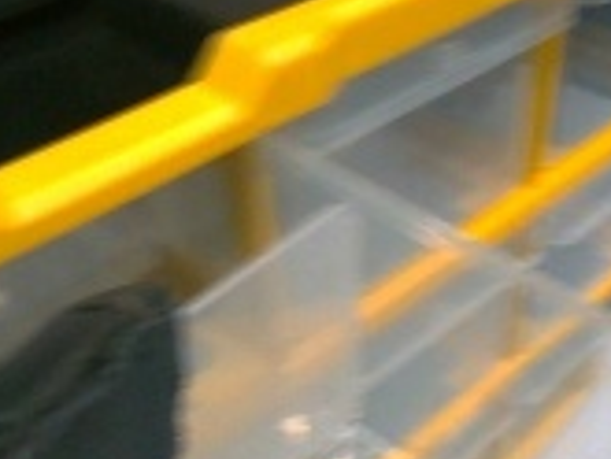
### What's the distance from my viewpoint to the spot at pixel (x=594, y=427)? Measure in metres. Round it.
Approximately 0.12 metres

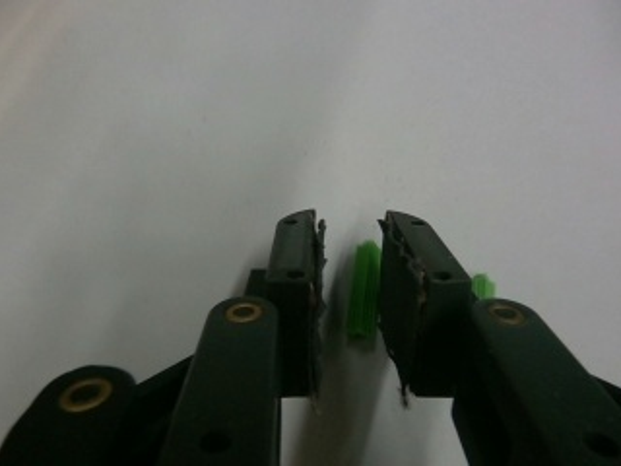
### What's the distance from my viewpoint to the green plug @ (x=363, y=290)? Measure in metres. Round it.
Approximately 0.10 metres

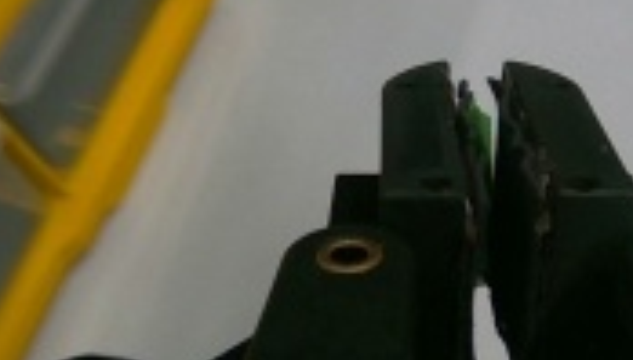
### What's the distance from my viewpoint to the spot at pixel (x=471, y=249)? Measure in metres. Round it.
Approximately 0.08 metres

